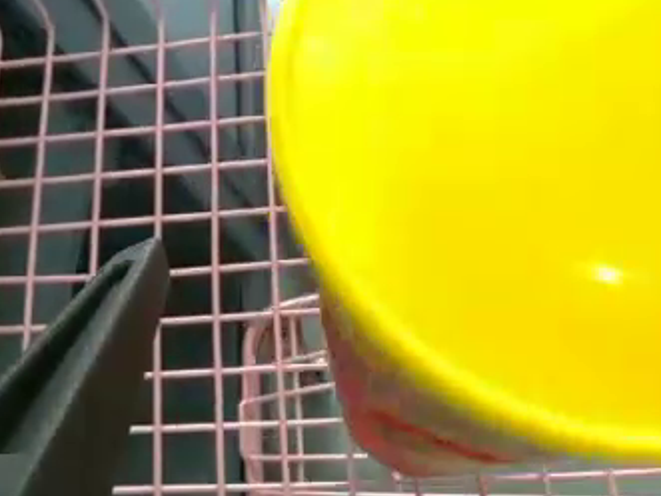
**Question:** Looking at this photo, what's the depth of the spot at pixel (x=46, y=453)? No need to be exact. Don't use digits.
**Answer:** Seventy-six millimetres.

**Question:** The spot at pixel (x=84, y=429) is less than 200 millimetres from camera, true? (yes/no)
**Answer:** Yes.

**Question:** How much distance separates the camera from the spot at pixel (x=90, y=361)? No need to be exact. Don't use digits.
**Answer:** Ninety millimetres.

